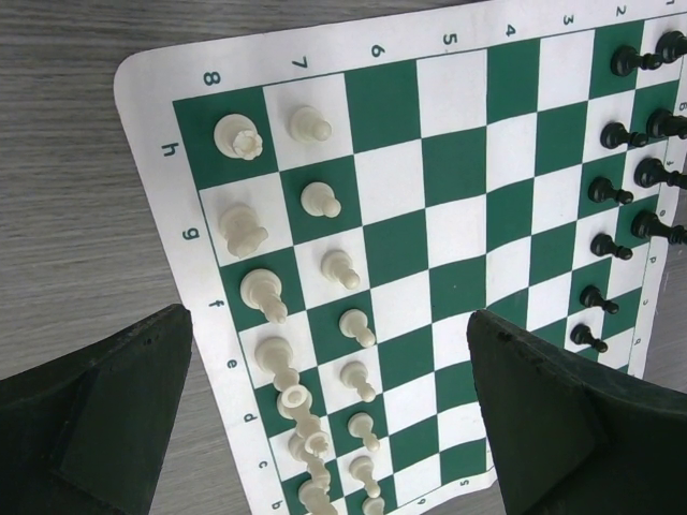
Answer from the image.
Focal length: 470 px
Q1. The board located at (614, 192) vs the surface at (472, 323): is the first one farther from the camera? Answer in JSON.
A1. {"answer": true}

Q2. Guess how far the surface at (113, 221) is from the lens. (Unit: inches) Round it. Answer in JSON.
A2. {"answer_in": 7}

Q3. What's the distance to the surface at (655, 281) from the camera position? (Unit: inches) Round it. Answer in JSON.
A3. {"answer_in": 14}

Q4. Would you say the surface at (579, 415) lies more than 1.5 in from where the camera is? Answer in JSON.
A4. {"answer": true}

Q5. The surface at (678, 413) further away than the surface at (435, 166)? Answer in JSON.
A5. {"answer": false}

Q6. In three-dimensional space, how far apart are the board located at (614, 192) and the surface at (579, 415)? (Unit: inches) Round it. Answer in JSON.
A6. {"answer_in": 10}

Q7. From the camera, how far is the surface at (542, 311)? (Unit: inches) Round it. Answer in JSON.
A7. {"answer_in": 12}

